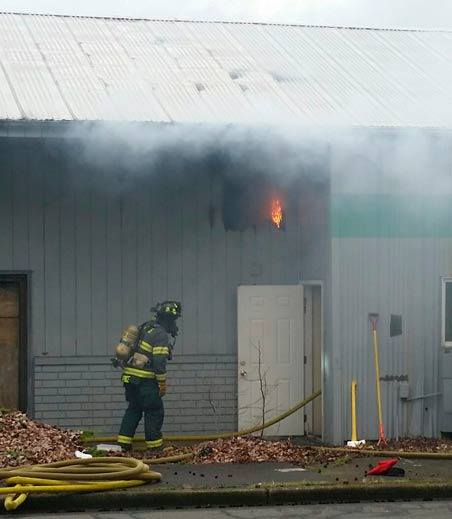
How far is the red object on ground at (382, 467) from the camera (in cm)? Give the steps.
Endpoints: (369, 476), (393, 458)
Physical size ≈ 29.7 cm
Size in pixels = √((393 − 369)² + (476 − 458)²) = 30 px
Focal length ≈ 1180 px
Depth = focal length × physical size / size in pixels = 1180 × 29.7 / 30 = 1168.2 cm
